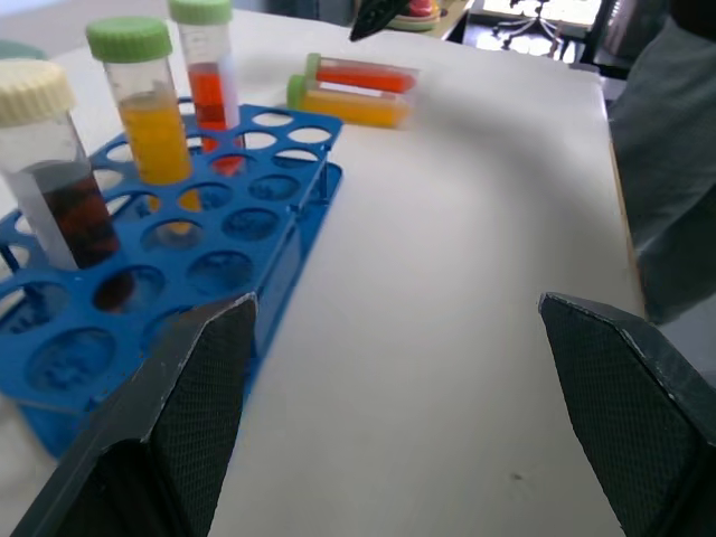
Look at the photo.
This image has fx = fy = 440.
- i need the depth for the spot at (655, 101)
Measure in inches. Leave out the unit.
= 25.3
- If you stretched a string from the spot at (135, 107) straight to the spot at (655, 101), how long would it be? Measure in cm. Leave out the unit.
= 71.9
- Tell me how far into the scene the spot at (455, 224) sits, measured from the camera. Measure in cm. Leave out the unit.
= 29.7
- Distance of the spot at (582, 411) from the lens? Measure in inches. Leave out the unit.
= 3.3
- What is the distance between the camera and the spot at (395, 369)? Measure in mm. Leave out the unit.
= 206
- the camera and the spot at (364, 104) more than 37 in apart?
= nope
